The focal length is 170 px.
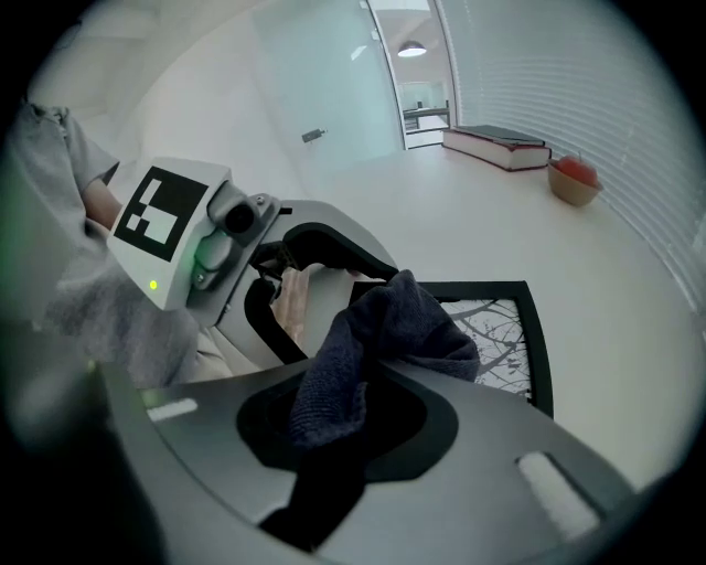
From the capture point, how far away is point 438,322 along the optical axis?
109mm

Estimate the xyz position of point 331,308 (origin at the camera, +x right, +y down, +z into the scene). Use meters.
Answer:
(-0.022, 0.031, 0.163)

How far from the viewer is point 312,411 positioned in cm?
6.5

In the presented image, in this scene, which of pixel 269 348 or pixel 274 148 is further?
pixel 274 148

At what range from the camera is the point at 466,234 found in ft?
0.567

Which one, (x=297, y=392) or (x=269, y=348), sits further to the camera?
(x=269, y=348)

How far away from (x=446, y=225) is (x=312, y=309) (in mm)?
190

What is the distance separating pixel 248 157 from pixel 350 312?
2.005m

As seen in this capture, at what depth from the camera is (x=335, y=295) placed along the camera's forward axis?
17.2 cm

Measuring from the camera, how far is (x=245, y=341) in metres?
0.097

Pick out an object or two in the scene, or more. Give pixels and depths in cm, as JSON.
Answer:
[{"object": "dark cloth", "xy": [392, 326], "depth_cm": 10.4}]

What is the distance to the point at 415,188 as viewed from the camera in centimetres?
27.4

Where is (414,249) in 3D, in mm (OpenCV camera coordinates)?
(68, -31, 180)

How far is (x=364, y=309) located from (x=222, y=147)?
210.1cm

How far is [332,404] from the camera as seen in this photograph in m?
0.069

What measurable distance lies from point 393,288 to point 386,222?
145mm

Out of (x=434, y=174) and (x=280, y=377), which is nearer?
(x=280, y=377)

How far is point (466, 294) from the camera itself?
120mm
